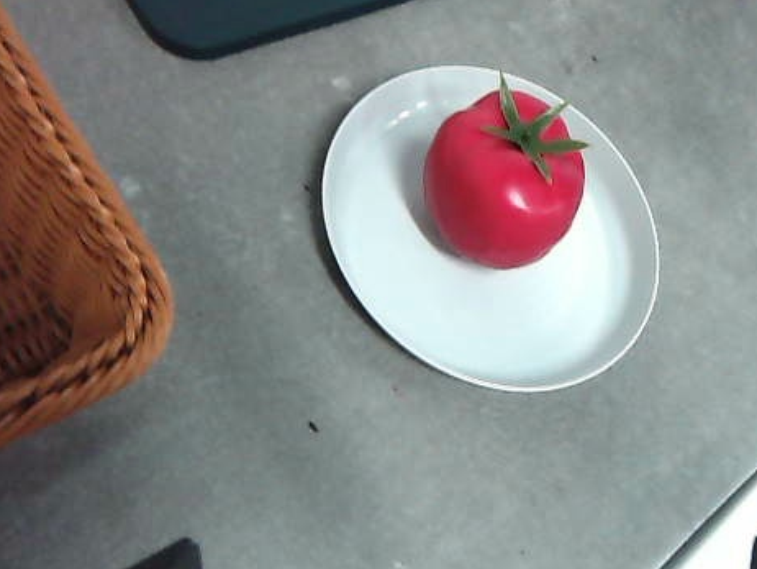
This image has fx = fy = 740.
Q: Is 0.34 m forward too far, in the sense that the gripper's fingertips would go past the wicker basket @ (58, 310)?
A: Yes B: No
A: A
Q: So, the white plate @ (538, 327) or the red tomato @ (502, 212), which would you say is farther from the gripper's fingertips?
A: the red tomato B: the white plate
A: B
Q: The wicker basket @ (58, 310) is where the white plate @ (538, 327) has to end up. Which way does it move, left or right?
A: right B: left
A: B
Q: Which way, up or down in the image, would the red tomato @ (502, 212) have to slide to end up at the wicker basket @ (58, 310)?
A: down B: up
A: A
